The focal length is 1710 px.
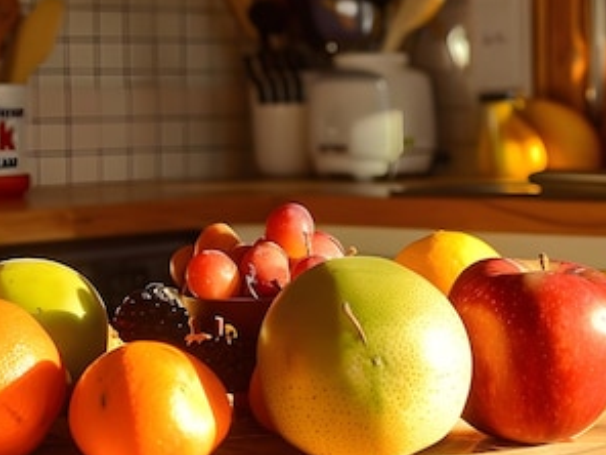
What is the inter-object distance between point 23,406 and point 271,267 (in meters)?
0.24

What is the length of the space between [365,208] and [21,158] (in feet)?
2.31

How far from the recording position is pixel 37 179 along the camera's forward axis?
361 cm

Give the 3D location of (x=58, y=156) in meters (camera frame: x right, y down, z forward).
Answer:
(-0.53, -0.15, 3.65)

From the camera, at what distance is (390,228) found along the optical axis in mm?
2962

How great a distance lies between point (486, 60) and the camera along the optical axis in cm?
355

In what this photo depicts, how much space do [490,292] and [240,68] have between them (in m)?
3.01

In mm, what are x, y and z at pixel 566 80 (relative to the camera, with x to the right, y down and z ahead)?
(519, -289, 3411)

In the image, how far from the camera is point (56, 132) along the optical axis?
3644mm

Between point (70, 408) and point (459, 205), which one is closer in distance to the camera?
point (70, 408)

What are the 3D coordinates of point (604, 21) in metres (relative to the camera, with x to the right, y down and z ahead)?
(0.59, -0.40, 3.39)

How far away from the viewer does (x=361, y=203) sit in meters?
3.00

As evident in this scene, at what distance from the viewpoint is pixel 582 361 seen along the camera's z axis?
101 cm

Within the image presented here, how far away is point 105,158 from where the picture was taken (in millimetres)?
3729

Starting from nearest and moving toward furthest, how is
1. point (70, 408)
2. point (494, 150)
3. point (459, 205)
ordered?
point (70, 408)
point (459, 205)
point (494, 150)

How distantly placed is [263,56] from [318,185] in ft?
1.83

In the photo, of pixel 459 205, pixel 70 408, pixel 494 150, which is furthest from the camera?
pixel 494 150

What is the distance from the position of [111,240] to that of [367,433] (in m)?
2.10

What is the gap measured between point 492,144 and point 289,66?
0.54 metres

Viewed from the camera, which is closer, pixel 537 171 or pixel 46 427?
pixel 46 427

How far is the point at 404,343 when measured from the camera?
0.93 metres

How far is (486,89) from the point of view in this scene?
3.57m
